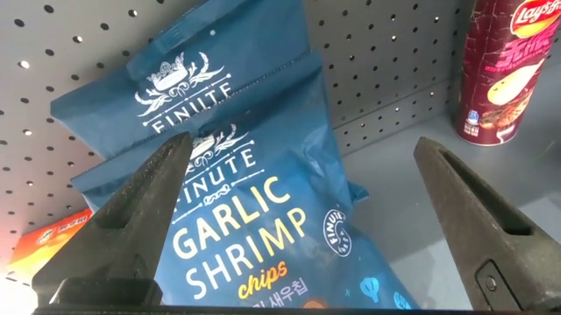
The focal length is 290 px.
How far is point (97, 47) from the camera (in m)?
0.23
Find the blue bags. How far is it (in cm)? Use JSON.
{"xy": [254, 201], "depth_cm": 18.5}
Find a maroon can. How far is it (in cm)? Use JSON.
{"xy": [507, 71], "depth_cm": 26.6}
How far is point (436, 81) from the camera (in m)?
0.35
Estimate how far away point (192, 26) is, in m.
0.20
